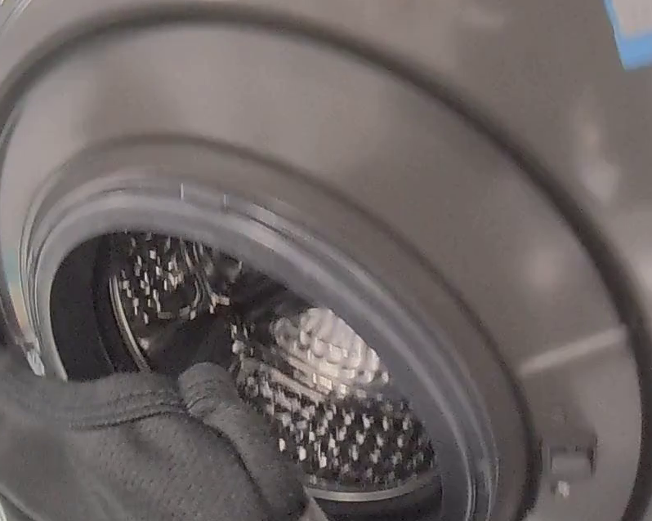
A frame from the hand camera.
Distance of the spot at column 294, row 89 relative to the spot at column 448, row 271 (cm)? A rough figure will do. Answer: about 8 centimeters
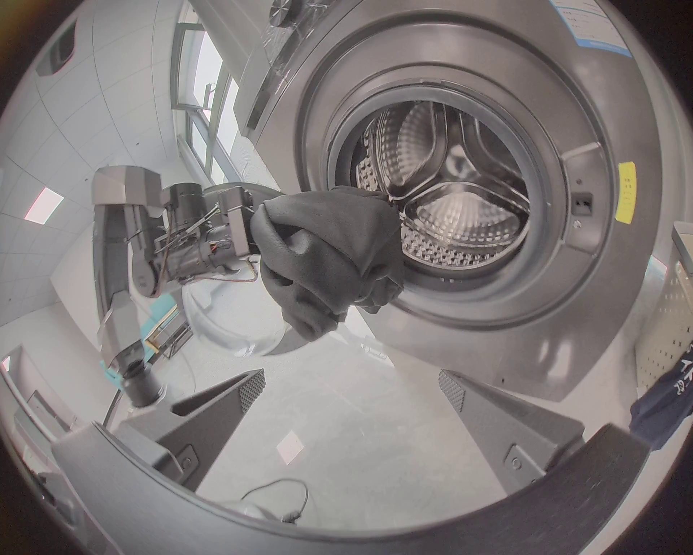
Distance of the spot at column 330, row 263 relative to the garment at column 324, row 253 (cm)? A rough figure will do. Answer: about 1 centimeter
